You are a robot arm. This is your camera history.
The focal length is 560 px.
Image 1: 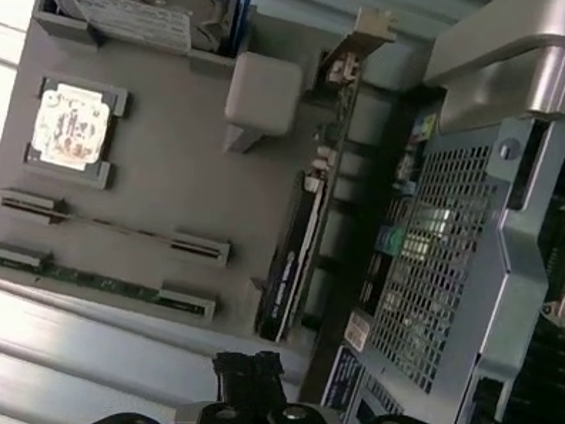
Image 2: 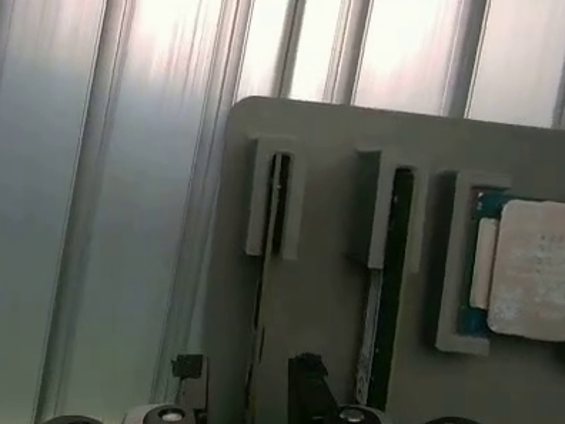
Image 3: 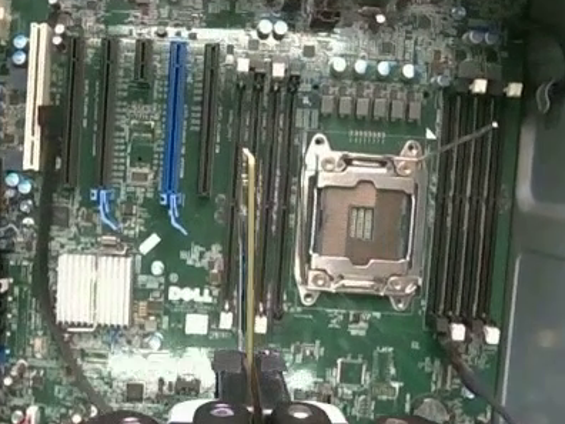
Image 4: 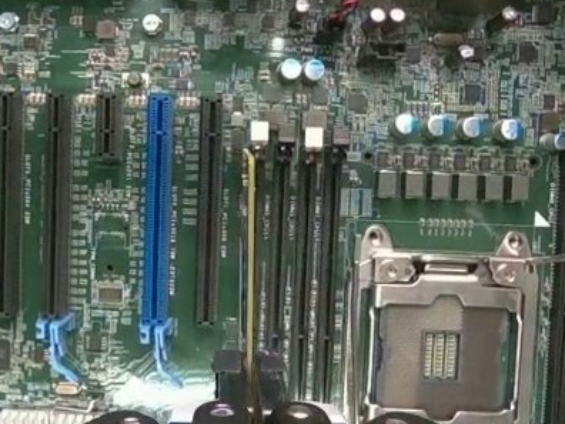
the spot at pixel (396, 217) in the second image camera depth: 0.171 metres
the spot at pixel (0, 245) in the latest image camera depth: 0.214 metres
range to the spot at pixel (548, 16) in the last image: 0.236 metres
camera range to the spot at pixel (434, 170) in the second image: 0.190 metres
